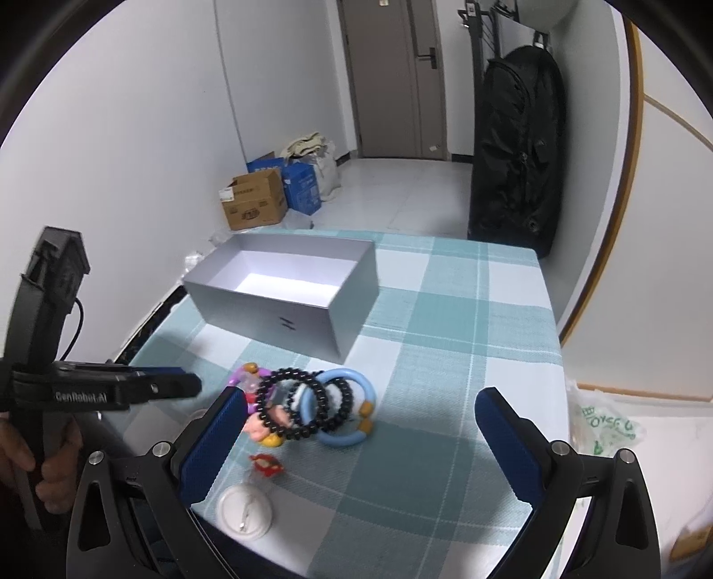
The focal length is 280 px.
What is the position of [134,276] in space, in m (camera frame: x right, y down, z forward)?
(-0.890, -0.127, 0.788)

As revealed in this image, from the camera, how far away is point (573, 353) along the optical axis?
39.4 cm

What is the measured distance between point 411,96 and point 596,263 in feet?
7.621

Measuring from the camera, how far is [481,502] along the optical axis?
0.127m

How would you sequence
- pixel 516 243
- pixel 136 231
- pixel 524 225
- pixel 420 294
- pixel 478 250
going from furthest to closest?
pixel 136 231
pixel 516 243
pixel 524 225
pixel 478 250
pixel 420 294

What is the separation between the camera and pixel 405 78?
168.3 cm

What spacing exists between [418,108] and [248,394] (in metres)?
2.513

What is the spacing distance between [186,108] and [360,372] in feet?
4.279

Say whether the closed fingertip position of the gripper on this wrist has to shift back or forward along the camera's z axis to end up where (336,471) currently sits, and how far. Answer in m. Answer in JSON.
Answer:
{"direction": "forward", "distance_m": 0.028}

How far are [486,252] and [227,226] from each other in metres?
1.249

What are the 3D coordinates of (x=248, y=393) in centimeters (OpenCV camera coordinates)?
(-9.1, 6.7, 19.8)

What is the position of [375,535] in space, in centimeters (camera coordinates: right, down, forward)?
(0.7, 13.5, 12.3)

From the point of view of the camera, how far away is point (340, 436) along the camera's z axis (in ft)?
0.582

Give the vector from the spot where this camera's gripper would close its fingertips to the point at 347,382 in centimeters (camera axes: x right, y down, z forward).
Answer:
(-1.3, 1.9, 7.6)

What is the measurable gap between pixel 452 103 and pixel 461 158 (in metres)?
0.529

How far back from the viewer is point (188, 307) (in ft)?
0.994

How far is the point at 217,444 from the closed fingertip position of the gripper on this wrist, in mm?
74

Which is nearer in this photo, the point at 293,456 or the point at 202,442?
the point at 202,442

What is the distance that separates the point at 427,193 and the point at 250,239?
1.507m

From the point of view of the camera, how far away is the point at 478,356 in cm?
21.1

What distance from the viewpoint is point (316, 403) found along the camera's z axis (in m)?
0.183

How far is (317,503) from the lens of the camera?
0.461 ft

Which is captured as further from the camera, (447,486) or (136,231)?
(136,231)

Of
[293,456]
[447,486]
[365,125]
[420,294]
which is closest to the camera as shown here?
[447,486]

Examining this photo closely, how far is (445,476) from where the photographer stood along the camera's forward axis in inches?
5.73

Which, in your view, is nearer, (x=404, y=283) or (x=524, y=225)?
(x=404, y=283)

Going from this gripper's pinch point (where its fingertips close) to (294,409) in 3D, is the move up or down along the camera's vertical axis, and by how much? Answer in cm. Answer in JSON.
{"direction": "down", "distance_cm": 3.3}
